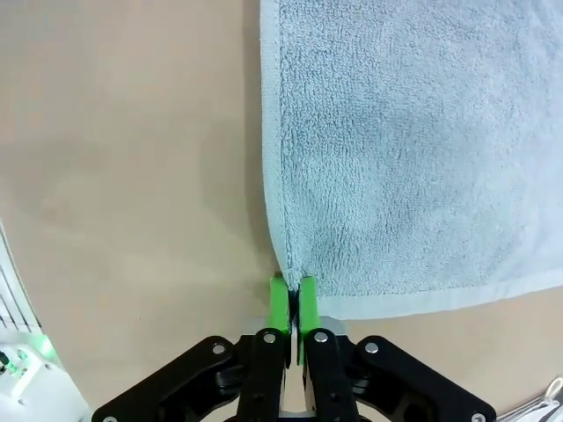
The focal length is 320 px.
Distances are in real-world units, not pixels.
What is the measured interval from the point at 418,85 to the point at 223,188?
0.10m

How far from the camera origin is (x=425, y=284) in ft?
0.51

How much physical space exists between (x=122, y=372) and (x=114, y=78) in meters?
0.18

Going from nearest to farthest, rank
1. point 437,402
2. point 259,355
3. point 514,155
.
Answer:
point 437,402
point 259,355
point 514,155

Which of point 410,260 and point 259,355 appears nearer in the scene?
point 259,355

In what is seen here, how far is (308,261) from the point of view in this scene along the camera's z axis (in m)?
0.14

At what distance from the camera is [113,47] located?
0.357ft

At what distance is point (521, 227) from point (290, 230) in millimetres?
144

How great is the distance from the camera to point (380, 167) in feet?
0.45

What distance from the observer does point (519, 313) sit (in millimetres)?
190

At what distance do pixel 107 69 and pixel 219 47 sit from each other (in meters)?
0.05

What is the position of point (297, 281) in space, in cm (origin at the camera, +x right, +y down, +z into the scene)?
(0.7, 2.9, 14.3)

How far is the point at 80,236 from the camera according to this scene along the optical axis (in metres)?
0.14

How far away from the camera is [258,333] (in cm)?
10.4

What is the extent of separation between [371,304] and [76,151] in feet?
0.54

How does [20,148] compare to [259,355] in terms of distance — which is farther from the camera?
[20,148]

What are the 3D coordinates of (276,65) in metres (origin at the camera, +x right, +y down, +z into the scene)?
(-0.003, -0.062, 0.119)

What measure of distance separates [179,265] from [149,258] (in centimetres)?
1.6

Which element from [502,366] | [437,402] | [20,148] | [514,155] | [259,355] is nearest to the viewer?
[437,402]

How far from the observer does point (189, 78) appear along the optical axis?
118 millimetres

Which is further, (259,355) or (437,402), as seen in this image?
(259,355)

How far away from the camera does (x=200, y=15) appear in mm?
108

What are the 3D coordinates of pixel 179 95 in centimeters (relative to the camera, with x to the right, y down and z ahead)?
(-4.3, -5.1, 12.0)
